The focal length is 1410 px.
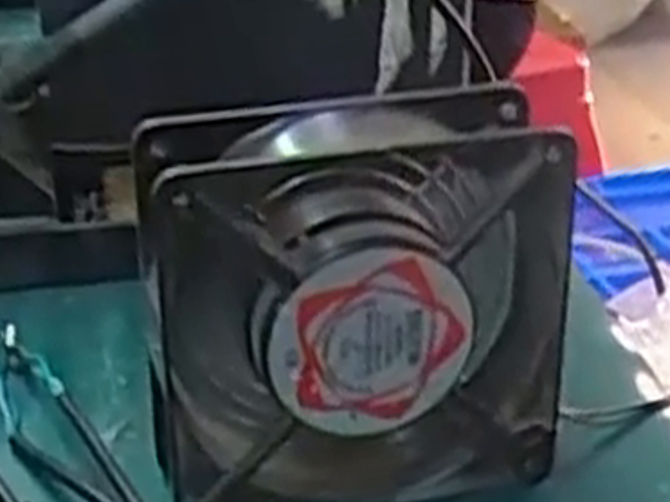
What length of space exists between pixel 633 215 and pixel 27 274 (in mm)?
917

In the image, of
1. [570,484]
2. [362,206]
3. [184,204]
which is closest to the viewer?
[184,204]

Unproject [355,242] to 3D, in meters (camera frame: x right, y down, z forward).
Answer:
(0.006, -0.002, 0.392)

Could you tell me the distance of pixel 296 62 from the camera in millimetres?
644

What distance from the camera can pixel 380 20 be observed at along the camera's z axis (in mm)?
634

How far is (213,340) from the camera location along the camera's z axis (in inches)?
16.40

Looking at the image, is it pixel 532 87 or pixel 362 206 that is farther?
pixel 532 87

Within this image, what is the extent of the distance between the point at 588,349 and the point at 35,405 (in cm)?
18.4

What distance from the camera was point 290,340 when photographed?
395 mm

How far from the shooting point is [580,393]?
47.5 cm

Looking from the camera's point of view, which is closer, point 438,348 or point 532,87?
point 438,348

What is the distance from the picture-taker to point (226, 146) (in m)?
0.408

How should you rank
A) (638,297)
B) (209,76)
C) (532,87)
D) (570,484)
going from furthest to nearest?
(532,87) > (638,297) > (209,76) > (570,484)

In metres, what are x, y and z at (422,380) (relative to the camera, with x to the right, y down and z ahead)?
(0.026, 0.038, 0.415)

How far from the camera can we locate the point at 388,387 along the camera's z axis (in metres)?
0.413

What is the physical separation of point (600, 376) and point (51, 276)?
21.6cm

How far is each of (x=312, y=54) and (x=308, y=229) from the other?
25.4cm

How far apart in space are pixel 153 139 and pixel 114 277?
0.162 m

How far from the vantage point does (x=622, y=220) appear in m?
1.346

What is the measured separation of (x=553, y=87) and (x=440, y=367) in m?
1.233

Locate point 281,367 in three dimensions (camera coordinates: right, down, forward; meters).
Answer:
(-0.015, 0.033, 0.398)

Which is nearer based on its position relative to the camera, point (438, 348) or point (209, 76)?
point (438, 348)

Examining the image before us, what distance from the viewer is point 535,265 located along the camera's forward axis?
419 millimetres
